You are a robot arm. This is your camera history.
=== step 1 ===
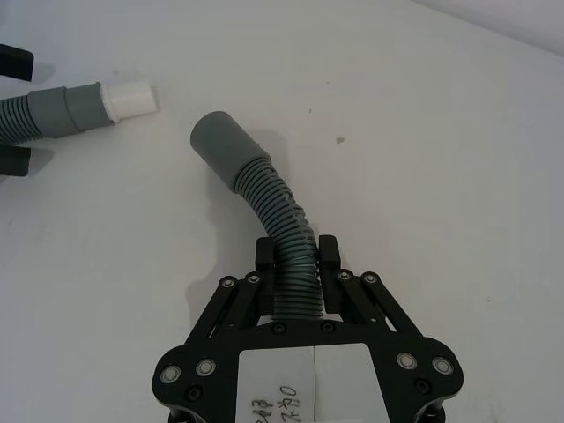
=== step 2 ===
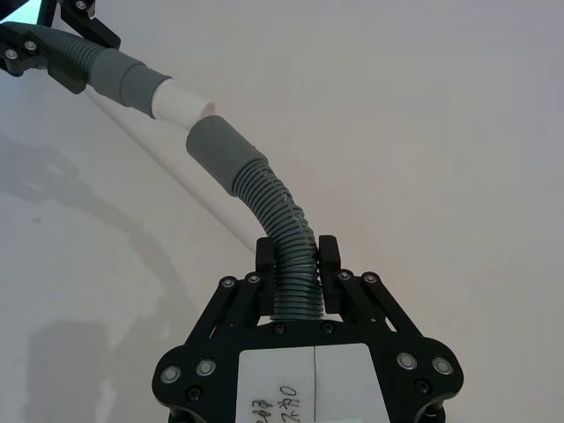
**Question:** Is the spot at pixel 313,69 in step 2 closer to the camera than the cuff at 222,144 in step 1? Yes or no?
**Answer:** No

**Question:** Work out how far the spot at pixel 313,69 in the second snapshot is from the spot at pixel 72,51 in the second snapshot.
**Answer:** 25.0cm

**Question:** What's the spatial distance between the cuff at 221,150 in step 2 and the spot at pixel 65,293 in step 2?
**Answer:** 21.6cm

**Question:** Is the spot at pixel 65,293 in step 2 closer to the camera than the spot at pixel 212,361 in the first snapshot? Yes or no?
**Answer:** No

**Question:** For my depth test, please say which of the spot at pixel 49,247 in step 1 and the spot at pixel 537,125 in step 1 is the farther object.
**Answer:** The spot at pixel 537,125 in step 1

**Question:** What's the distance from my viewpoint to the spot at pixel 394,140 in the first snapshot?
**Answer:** 19.6cm

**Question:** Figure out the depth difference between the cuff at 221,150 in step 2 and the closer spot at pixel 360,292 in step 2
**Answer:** 3.0cm

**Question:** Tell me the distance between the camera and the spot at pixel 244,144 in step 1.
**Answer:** 17.4cm

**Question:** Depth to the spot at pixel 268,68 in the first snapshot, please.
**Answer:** 21.3cm

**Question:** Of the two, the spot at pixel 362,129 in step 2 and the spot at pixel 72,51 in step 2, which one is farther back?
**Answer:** The spot at pixel 362,129 in step 2

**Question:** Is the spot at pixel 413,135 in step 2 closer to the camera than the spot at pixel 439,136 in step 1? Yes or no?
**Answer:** No

